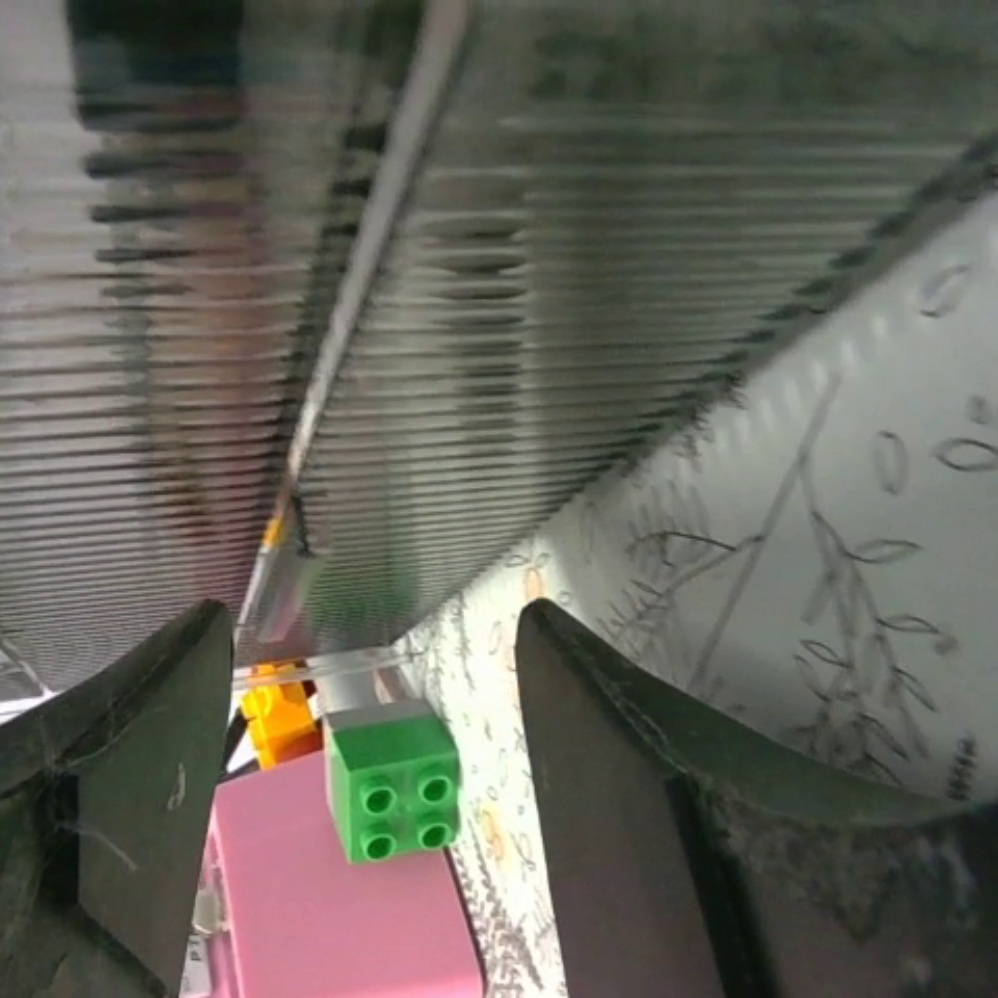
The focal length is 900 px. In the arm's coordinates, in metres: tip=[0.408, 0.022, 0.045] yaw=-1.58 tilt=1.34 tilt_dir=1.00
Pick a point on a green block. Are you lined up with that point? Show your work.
Green block: at (391, 747)
Where the gripper would land, going straight down: (603, 590)
Error right in the image ≈ -0.077 m
Error up in the image ≈ -0.079 m
Image right, in the arm's axes = (cos(yaw), sin(yaw)) = (cos(-1.58), sin(-1.58)) = (-0.009, -1.000)
Image up, in the arm's axes = (-sin(yaw), cos(yaw)) = (1.000, -0.009)
Move = error right × image right + error up × image up = -0.077 × (-0.009, -1.000) + (-0.079) × (1.000, -0.009) = (-0.078, 0.078) m
Target = tip + move = (0.408, 0.022) + (-0.078, 0.078) = (0.330, 0.100) m
Length of the move = √((-0.078)² + 0.078²) = 0.110 m
Lined up (within 0.02 m)? 0.110 ≥ 0.02, so no
